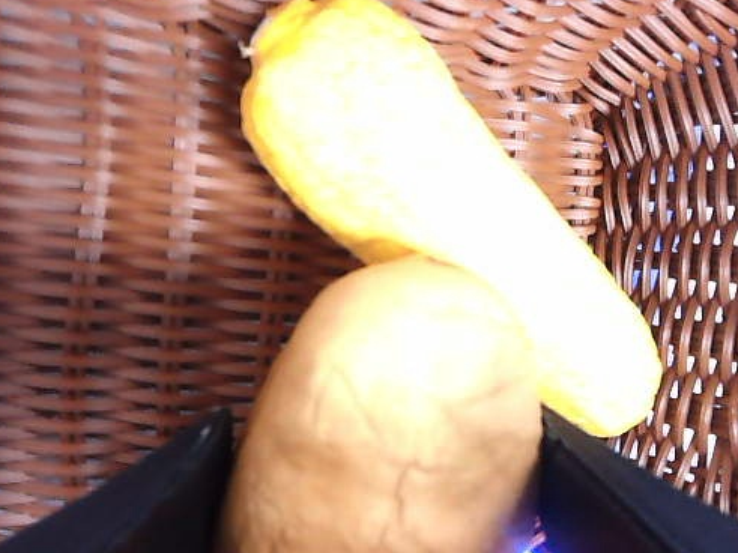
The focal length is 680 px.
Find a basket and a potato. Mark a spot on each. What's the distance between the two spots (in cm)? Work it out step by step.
Basket: at (105, 274), depth ≈ 18.0 cm
Potato: at (379, 493), depth ≈ 10.8 cm
Gap across the image ≈ 8.1 cm
Depth gap = 18.0 − 10.8 = 7.2 cm
Total distance = √(gap across the image² + depth gap²) = √(8.1² + 7.2²) = 10.8 cm
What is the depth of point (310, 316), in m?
0.121
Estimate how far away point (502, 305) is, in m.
0.124
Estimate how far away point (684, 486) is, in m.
0.097
